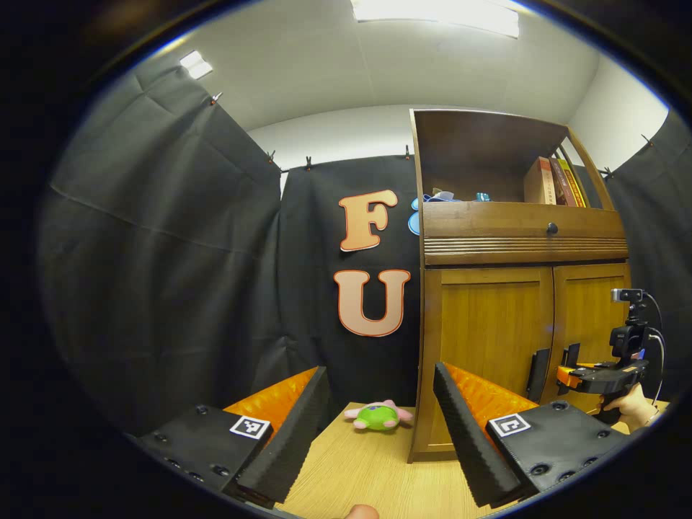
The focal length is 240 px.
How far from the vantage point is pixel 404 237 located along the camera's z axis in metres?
0.967

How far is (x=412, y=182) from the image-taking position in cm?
101.7

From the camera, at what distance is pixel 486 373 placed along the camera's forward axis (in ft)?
1.136

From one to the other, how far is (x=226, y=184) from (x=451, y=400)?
37.02 inches

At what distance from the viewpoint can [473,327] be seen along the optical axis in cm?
37.7

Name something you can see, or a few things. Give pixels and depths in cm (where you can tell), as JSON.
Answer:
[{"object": "cabinet", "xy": [487, 324], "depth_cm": 36.9}, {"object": "wooden table", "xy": [365, 469]}, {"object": "knob", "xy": [551, 228], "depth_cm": 33.4}, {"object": "green plush toy", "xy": [378, 416], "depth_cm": 60.6}]

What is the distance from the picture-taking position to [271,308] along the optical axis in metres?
0.927

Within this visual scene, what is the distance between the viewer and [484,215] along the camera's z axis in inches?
15.94

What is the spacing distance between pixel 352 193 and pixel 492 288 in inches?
34.71

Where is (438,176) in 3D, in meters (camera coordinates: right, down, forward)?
(0.375, -0.395, 0.847)

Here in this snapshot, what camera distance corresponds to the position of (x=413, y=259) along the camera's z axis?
3.068 feet

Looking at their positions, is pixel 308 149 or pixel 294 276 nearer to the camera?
pixel 294 276

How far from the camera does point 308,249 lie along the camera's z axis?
42.53 inches

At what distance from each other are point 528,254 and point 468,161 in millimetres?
674

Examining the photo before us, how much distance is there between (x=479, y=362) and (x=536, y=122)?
3.017 ft

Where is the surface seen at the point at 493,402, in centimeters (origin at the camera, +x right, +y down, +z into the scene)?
(6.9, 8.2, 7.5)

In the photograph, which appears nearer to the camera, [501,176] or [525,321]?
[525,321]

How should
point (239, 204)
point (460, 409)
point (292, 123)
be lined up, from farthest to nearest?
point (292, 123) → point (239, 204) → point (460, 409)
